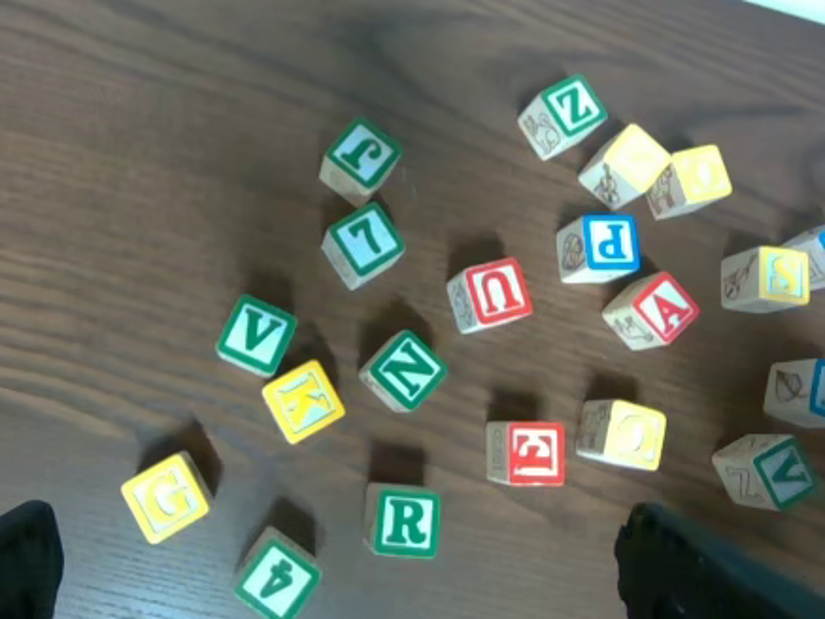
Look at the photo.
Prompt: Compared to the yellow block near (299, 395), which way vertically is the red-lettered cube near (488, 289) in the image, down or up?
Response: up

Prompt: Move the green block near (261, 327), not the camera: which way, horizontally, gets it centred in the image?
Response: right

Prompt: For a robot that picked up the red-lettered cube near (488, 289), which way would it carry it to reach the green block near (261, 327), left or right in the frame?
Response: left

